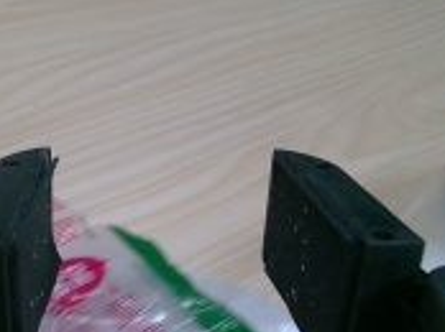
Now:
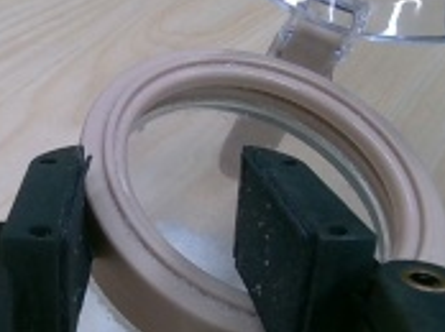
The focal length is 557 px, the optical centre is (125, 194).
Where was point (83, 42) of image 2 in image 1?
[349, 99]
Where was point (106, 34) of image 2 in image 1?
[366, 97]
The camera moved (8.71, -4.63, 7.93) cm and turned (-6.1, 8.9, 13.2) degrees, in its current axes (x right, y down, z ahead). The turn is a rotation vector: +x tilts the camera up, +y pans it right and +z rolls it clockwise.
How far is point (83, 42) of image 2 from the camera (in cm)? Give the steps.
Same point in image 1: (349, 99)
Lens distortion: small
Without the rotation = (349, 99) rotated by (6.1, -8.9, -13.2) degrees = (226, 4)
Disparity in x = 226 - 83 = 143 px
Pixels from centre = 226 - 125 = 101 px
Depth = (focal length * move right - pixels from centre * move ahead) / disparity = (557 * 8.71 - 101 * 7.93) / 143 = (4851.47 - 800.93) / 143 = 4050.54 / 143 = 28.3 cm
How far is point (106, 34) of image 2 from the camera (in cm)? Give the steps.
Same point in image 1: (366, 97)
Lens distortion: small
Without the rotation = (366, 97) rotated by (6.1, -8.9, -13.2) degrees = (241, -1)
Disparity in x = 241 - 106 = 135 px
Pixels from centre = 241 - 125 = 116 px
Depth = (focal length * move right - pixels from centre * move ahead) / disparity = (557 * 8.71 - 116 * 7.93) / 135 = (4851.47 - 919.88) / 135 = 3931.59 / 135 = 29.1 cm
